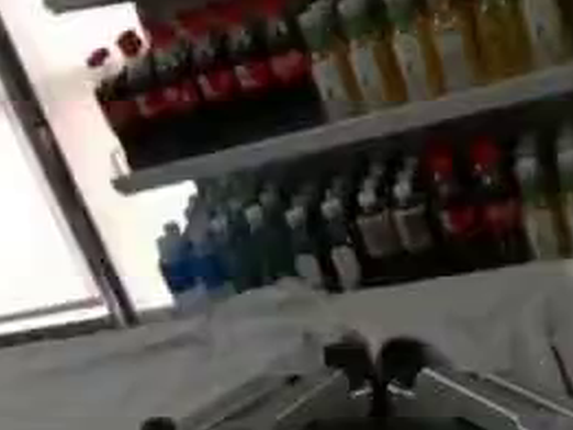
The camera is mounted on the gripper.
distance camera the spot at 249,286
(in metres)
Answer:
1.444 metres.
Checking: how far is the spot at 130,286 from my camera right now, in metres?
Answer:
2.408 metres.
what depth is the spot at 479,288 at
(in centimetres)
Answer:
45.2 centimetres.
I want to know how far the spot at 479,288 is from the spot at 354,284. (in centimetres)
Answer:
90.1 centimetres.
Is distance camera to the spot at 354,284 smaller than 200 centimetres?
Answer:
Yep.
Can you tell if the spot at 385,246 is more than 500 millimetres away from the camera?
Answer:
Yep.
